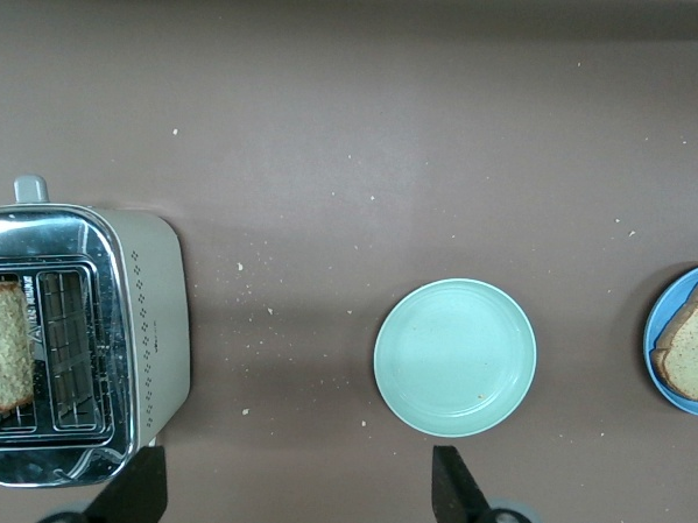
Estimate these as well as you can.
hmm, the mint-green plate located at <456, 352>... left of my hand or right?
[A] right
[B] left
=> A
Aligning with the toaster located at <98, 273>. Lateral correction? Vertical correction?
[A] left 7 inches and down 2 inches
[B] left 7 inches and up 2 inches
[C] right 7 inches and up 2 inches
[D] right 7 inches and down 2 inches
=> B
From the fingertips, how far forward (along the gripper axis) is the toaster located at <98, 273>?
[A] 8 inches
[B] 15 inches
=> A
Give the along-axis distance from the fingertip plane to the mint-green plate located at <456, 352>.
[A] 16 inches
[B] 23 inches
=> A
